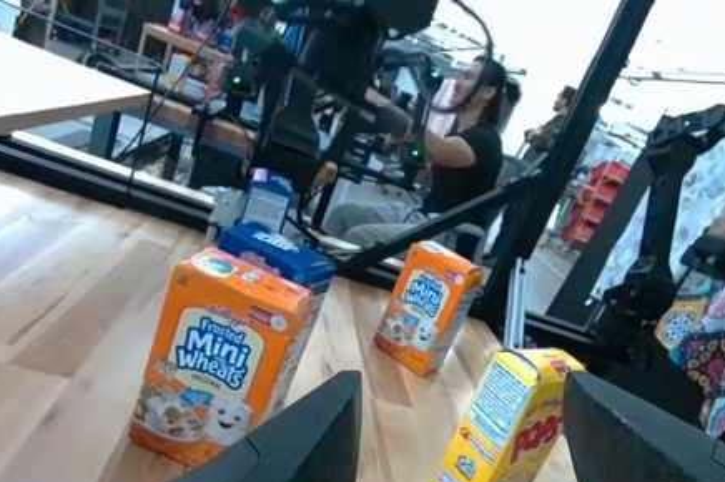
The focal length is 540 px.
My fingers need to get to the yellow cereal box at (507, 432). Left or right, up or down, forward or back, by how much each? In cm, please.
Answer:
Right: 4.7 cm, down: 14.8 cm and forward: 21.1 cm.
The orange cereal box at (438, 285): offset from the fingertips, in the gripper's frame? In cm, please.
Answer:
Right: 0.6 cm, down: 11.6 cm and forward: 43.4 cm.
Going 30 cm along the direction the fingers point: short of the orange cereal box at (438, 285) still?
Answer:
Yes.
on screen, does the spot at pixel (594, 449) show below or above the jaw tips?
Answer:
Below.
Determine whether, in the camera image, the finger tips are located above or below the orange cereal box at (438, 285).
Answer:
Below.
